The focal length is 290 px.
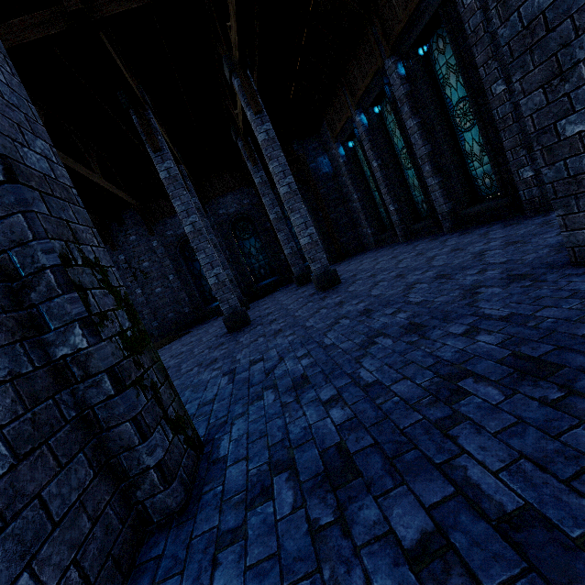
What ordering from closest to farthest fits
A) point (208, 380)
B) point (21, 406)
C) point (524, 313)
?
1. point (21, 406)
2. point (524, 313)
3. point (208, 380)

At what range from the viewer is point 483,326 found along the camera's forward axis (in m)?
2.84

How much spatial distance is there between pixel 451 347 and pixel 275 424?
70.0 inches

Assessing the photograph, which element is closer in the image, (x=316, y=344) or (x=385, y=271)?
(x=316, y=344)

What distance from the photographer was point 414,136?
941cm

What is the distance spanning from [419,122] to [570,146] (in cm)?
756

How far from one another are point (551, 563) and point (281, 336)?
4959mm

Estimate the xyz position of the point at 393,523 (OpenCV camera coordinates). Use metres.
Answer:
(0.49, 1.10, 1.41)

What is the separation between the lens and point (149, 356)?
8.43 ft

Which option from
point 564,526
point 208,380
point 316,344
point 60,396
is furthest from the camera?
point 208,380

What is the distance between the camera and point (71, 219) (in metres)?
2.28

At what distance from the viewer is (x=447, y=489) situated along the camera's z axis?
4.78 feet

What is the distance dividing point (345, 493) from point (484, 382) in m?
1.24

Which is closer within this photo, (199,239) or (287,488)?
(287,488)

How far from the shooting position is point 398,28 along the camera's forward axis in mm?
8240

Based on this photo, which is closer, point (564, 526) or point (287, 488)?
point (564, 526)

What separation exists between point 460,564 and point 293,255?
12.1 metres

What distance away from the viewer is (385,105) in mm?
10897

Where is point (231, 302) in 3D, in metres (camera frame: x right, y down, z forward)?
(-1.82, 0.28, 8.73)

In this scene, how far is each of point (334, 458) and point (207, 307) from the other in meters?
15.0

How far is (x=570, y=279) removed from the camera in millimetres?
3037

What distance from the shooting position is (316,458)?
80.7 inches

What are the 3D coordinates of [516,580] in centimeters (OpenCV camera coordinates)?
(79, 102, 103)
